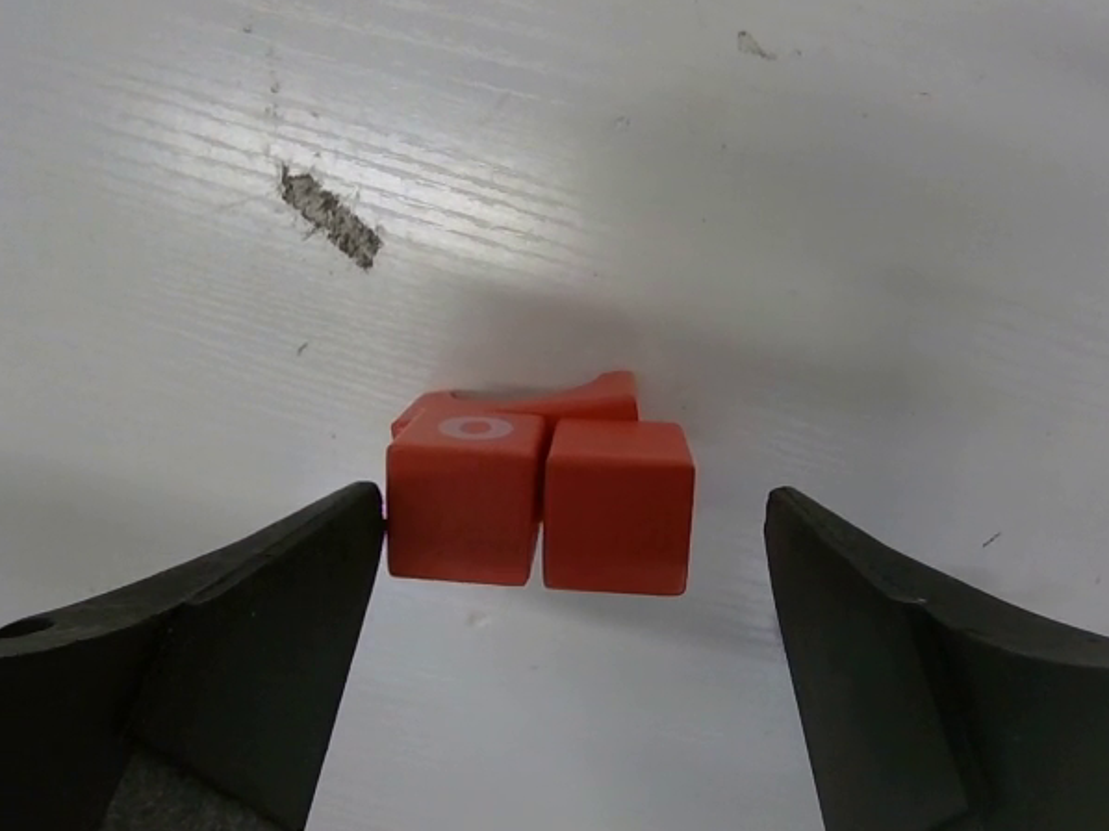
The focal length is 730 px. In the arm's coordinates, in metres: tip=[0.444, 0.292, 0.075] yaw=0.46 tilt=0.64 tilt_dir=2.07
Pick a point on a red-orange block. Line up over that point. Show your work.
Red-orange block: at (616, 475)
Spot straight below the gripper: (570, 503)
Error right in the image ~ 0.009 m
Error up in the image ~ 0.008 m
Image right, in the arm's axes = (cos(yaw), sin(yaw)) = (cos(0.46), sin(0.46)) = (0.896, 0.444)
Image up, in the arm's axes = (-sin(yaw), cos(yaw)) = (-0.444, 0.896)
Move = error right * image right + error up * image up = 0.009 * (0.896, 0.444) + 0.008 * (-0.444, 0.896) = (0.005, 0.011) m
New position = tip + move = (0.444, 0.292) + (0.005, 0.011) = (0.449, 0.303) m
Length of the move = sqrt(0.005**2 + 0.011**2) = 0.012 m
Lined up before moving (within 0.02 m)? 0.012 < 0.02, so yes
